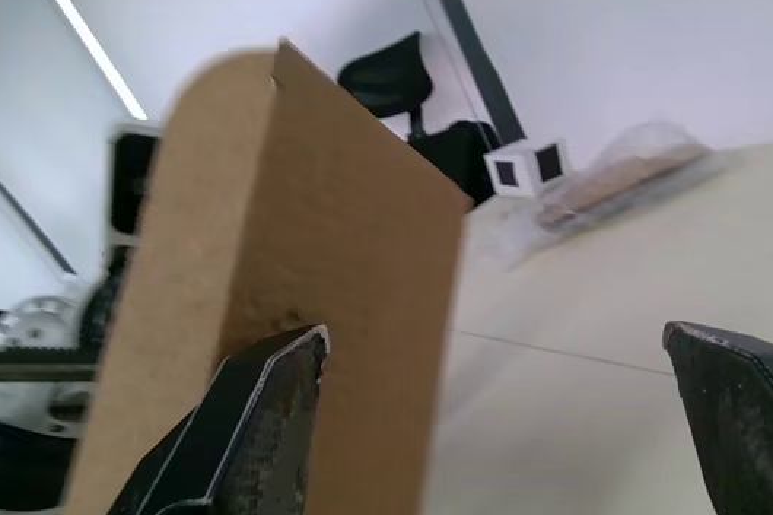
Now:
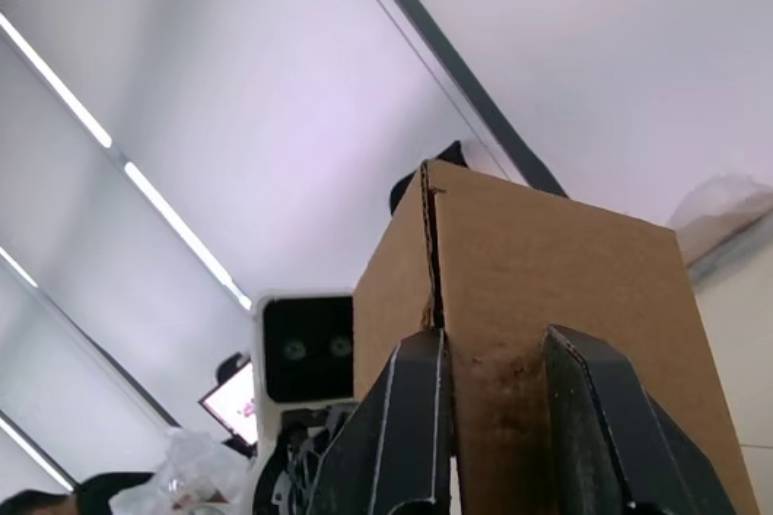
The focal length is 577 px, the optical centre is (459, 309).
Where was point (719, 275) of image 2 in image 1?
[631, 212]
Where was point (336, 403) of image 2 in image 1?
hidden
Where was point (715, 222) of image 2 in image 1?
[640, 162]
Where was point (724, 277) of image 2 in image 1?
[634, 215]
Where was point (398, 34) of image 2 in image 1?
out of view
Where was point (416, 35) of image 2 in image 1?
out of view
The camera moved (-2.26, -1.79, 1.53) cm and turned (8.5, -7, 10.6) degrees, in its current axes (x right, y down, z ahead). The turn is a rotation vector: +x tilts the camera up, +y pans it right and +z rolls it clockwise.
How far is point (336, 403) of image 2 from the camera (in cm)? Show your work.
In image 1: hidden, so can't triangulate
Depth by eye ≈ 22.4 cm
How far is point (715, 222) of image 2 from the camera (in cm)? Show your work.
In image 1: (640, 162)
Lens distortion: small
With the camera's turn undone = (640, 162) rotated by (-8.5, 7, -10.6) degrees = (690, 208)
Disparity in x = 690 - 715 = -25 px
Pixels from centre = 690 - 459 = 231 px
Depth = (focal length * move right - pixels from centre * move ahead) / disparity = (577 * (-2.26) - 231 * 1.53) / (-25) = (-1304.02 - 353.43) / (-25) = -1657.45 / (-25) = 66.3 cm
